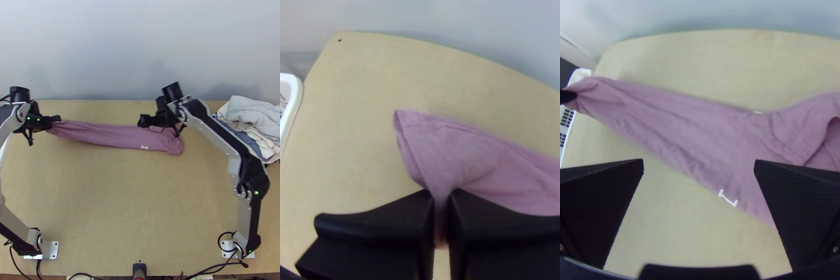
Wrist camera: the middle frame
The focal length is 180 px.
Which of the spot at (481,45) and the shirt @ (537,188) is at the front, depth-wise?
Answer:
The shirt @ (537,188).
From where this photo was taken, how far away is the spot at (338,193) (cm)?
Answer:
20.8 centimeters.
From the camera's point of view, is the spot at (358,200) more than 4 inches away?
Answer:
Yes.
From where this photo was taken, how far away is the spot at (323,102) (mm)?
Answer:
240 millimeters.
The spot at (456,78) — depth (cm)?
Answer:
26.1 centimeters.
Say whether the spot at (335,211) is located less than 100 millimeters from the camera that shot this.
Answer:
No.
